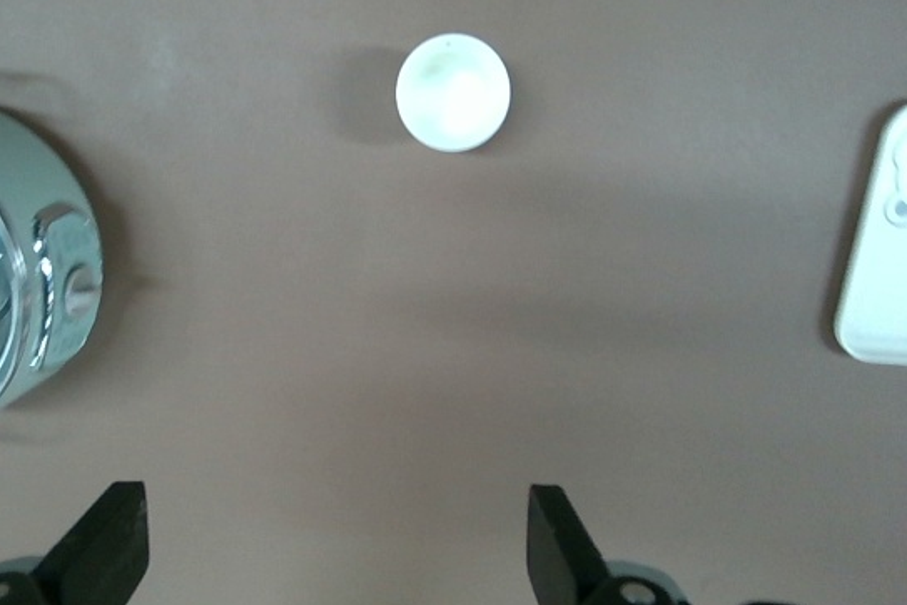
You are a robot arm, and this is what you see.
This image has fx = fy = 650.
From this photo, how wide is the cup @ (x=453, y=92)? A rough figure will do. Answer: 8 centimeters
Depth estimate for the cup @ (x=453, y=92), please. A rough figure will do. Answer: 46 centimeters
